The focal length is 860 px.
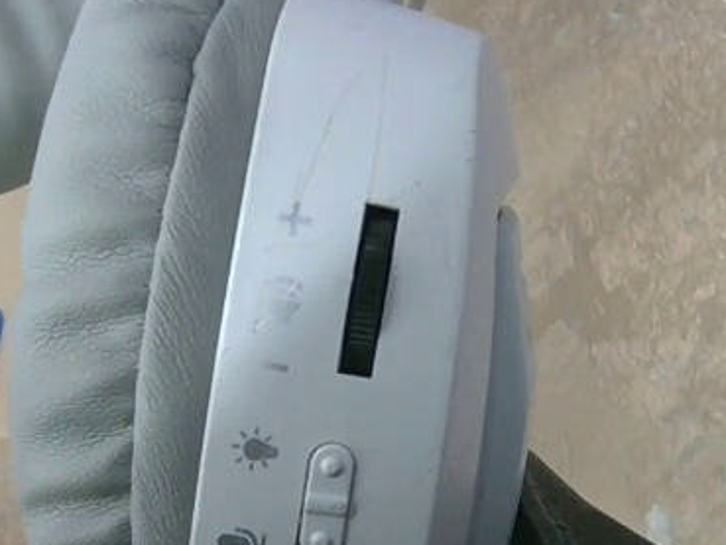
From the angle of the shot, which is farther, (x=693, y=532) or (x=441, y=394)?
(x=693, y=532)

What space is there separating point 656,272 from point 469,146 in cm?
21.0

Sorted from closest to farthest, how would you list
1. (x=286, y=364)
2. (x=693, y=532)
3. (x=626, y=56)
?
(x=286, y=364), (x=693, y=532), (x=626, y=56)

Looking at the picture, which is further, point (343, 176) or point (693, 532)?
point (693, 532)

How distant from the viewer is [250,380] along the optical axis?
0.261 ft

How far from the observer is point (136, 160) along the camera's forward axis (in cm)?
8.6

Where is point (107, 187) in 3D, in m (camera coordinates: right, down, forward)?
(-0.025, -0.008, 0.085)

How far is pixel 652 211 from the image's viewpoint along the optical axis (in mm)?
281

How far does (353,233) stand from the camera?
0.084 metres

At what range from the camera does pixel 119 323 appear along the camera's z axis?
0.277ft

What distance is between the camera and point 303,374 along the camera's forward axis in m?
0.080

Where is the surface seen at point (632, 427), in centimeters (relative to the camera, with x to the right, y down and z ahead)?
(9.0, 5.2, 27.9)

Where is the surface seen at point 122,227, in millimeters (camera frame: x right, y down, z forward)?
(-23, -4, 85)

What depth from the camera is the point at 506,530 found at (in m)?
0.092

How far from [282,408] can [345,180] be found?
23mm

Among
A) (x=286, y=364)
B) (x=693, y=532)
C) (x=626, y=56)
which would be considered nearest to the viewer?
(x=286, y=364)

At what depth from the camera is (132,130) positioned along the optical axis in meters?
0.086

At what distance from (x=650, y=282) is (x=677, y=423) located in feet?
0.154

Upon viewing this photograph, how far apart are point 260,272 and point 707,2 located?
244mm

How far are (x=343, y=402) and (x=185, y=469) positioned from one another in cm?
1.6

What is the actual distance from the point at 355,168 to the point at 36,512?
0.156 ft

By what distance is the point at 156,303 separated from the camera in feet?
0.267

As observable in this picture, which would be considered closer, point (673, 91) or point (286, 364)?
point (286, 364)
